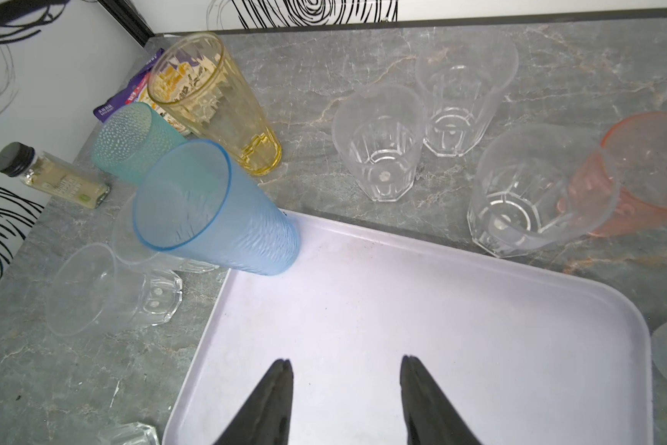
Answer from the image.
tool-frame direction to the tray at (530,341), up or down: Down.
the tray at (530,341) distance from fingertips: 0.21 metres.
